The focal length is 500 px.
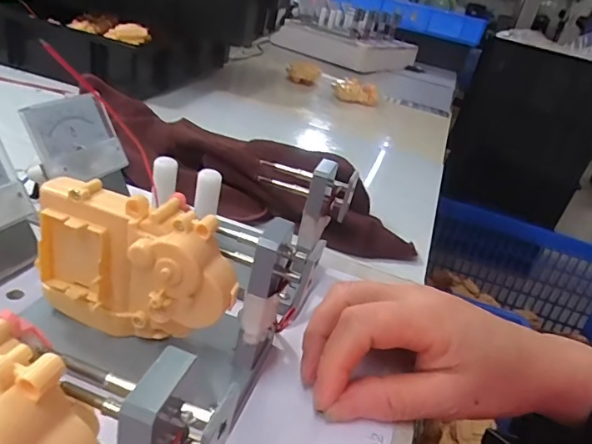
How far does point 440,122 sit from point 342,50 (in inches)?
15.59

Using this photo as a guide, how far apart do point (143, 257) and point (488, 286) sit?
1639mm

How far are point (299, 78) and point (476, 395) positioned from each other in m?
1.014

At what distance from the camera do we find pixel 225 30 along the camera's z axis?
92.6 centimetres

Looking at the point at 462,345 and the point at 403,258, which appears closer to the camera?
the point at 462,345

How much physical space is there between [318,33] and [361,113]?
0.497 meters

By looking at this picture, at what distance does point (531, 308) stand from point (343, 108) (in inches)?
42.42

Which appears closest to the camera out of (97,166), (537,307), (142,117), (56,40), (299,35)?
(97,166)

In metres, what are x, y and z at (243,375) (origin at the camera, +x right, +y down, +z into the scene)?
(-0.026, 0.076, 0.247)

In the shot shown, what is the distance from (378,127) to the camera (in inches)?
43.16

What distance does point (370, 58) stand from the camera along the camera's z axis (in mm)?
1440

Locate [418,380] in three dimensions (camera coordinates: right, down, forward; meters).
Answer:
(0.060, 0.077, 0.243)

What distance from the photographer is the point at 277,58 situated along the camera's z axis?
4.748 feet

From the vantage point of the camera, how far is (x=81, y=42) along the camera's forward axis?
2.482 feet

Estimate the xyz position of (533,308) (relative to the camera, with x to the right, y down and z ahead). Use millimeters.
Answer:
(807, 294, 1688)

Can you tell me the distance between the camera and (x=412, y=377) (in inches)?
9.67

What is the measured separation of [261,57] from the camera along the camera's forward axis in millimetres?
1377

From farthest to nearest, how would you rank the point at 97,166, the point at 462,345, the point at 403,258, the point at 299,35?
1. the point at 299,35
2. the point at 403,258
3. the point at 97,166
4. the point at 462,345

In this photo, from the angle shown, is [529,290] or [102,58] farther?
[529,290]

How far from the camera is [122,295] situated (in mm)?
244

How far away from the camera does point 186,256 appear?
0.211m

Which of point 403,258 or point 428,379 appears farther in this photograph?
point 403,258

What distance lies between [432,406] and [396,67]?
1.479 metres
